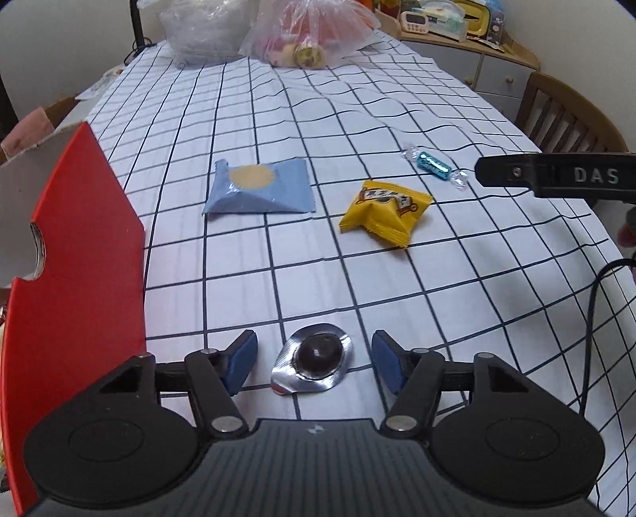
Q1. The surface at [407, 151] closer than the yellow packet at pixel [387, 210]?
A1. No.

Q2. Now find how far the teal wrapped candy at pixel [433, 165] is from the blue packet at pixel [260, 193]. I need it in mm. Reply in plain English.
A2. Straight-line distance, the blue packet at pixel [260, 193] to the teal wrapped candy at pixel [433, 165]: 159 mm.

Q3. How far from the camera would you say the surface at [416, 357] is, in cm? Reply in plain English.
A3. In this image, the depth of the surface at [416, 357] is roughly 10.2 cm.

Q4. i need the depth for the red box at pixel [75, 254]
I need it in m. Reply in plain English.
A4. Measured from the camera, the red box at pixel [75, 254] is 0.108 m away.

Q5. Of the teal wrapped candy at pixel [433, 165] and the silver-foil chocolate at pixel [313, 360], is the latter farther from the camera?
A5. No.

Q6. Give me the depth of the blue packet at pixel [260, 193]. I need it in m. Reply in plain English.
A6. The depth of the blue packet at pixel [260, 193] is 0.218 m.

